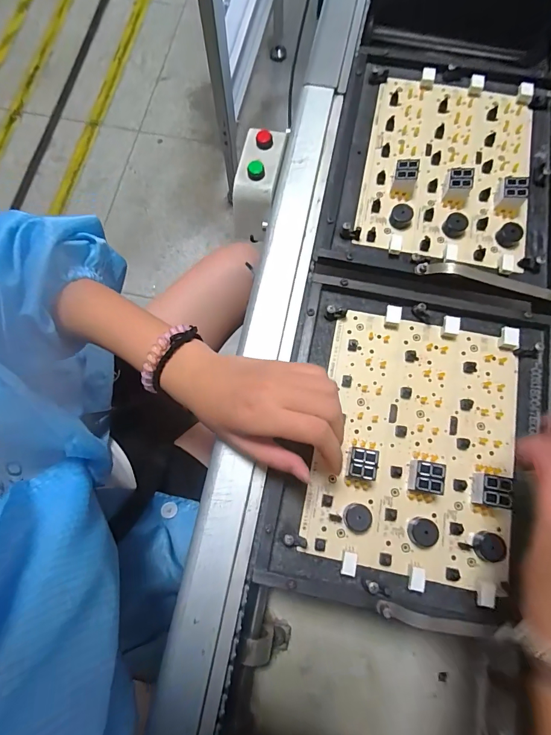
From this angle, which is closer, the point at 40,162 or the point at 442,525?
the point at 442,525

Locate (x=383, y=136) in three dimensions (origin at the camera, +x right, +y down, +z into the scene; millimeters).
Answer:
(118, -252, 410)

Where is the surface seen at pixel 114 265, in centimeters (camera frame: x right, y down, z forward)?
(-17.7, -11.2, 41.3)

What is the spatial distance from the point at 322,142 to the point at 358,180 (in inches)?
2.28

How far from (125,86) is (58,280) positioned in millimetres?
1409

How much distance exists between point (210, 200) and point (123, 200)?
11.61 inches

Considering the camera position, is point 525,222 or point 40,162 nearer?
point 525,222

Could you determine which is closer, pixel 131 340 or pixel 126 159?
pixel 131 340

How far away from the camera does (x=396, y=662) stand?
37.5 centimetres

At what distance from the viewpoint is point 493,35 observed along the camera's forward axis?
53.1cm

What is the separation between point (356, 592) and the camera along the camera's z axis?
0.30 m

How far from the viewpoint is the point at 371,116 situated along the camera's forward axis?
0.42 m

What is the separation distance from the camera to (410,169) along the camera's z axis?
0.37m

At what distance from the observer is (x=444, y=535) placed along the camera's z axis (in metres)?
0.31

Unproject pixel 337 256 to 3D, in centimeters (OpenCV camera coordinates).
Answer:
(6.0, -10.7, 36.3)

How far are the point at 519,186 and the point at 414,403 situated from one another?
239 millimetres

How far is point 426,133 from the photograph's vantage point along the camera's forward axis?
0.41m

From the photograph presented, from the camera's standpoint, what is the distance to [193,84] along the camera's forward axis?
4.495ft

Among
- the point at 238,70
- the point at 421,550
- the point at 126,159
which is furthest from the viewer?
the point at 126,159

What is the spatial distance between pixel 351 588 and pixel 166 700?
0.16 meters

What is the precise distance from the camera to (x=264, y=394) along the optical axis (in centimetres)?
27.0

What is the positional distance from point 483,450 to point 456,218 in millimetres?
222

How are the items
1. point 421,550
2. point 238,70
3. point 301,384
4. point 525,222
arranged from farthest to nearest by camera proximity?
1. point 238,70
2. point 525,222
3. point 421,550
4. point 301,384
